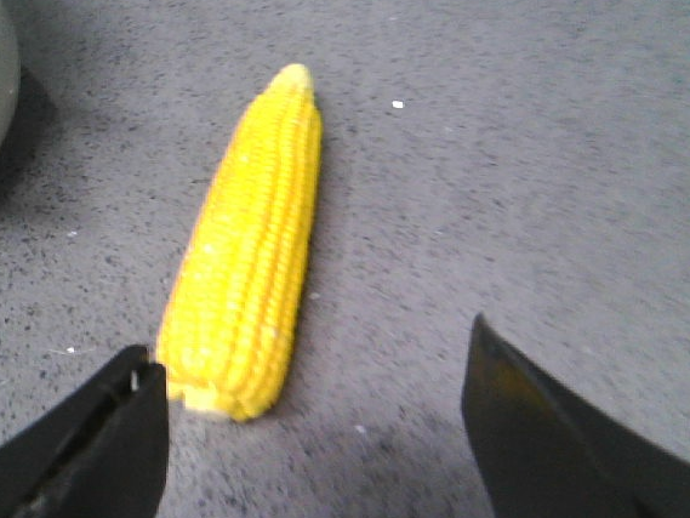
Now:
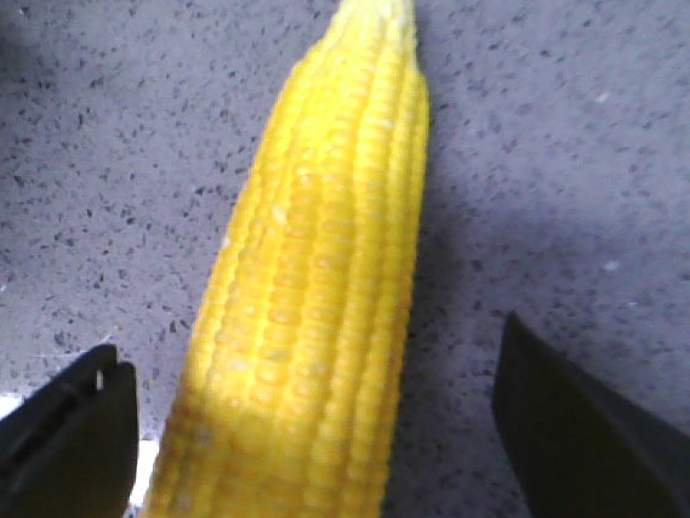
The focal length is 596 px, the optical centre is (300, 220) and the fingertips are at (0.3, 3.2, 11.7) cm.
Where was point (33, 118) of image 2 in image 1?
[94, 146]
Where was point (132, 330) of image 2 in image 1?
[154, 253]
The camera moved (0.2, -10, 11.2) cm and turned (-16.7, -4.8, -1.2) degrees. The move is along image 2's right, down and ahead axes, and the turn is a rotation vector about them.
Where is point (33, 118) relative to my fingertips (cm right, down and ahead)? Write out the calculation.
Same point in image 1: (94, 146)
Lens distortion: small
Without the rotation = (94, 146) rotated by (16.7, 4.8, 1.2) degrees = (138, -42)
Shift in y = -42 - 118 = -160 px
Pixels from centre = -42 - 220 = -262 px
Depth = (focal length × move down - pixels from centre × move ahead) / shift = (596 × (-10) - (-262) × 11.2) / (-160) = (-5960 - (-2934.4)) / (-160) = -3025.6 / (-160) = 18.9 cm
Right of the camera = (x - centre x) × depth / focal length = (33 - 300) × 18.9 / 596 = -8.5 cm
Down from the camera = (y - centre y) × depth / focal length = (118 - 220) × 18.9 / 596 = -3.2 cm
Offset = (right, down, depth) - fingertips = (-8.5, -3.2, 18.9) - (0.3, 3.2, 11.7) = (-8.8, -6.4, 7.2) cm
Is that point where the fingertips would close? no
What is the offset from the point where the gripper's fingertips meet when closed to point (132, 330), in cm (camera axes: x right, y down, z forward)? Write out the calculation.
Same point in image 1: (154, 253)
Lens distortion: small
Without the rotation = (154, 253) rotated by (16.7, 4.8, 1.2) degrees = (204, 75)
Shift in y = 75 - 330 = -255 px
Pixels from centre = 75 - 220 = -145 px
Depth = (focal length × move down - pixels from centre × move ahead) / shift = (596 × (-10) - (-145) × 11.2) / (-255) = (-5960 - (-1624)) / (-255) = -4336 / (-255) = 17.0 cm
Right of the camera = (x - centre x) × depth / focal length = (132 - 300) × 17.0 / 596 = -4.8 cm
Down from the camera = (y - centre y) × depth / focal length = (330 - 220) × 17.0 / 596 = 3.1 cm
Offset = (right, down, depth) - fingertips = (-4.8, 3.1, 17.0) - (0.3, 3.2, 11.7) = (-5.1, -0.1, 5.3) cm
Is that point where the fingertips would close? no
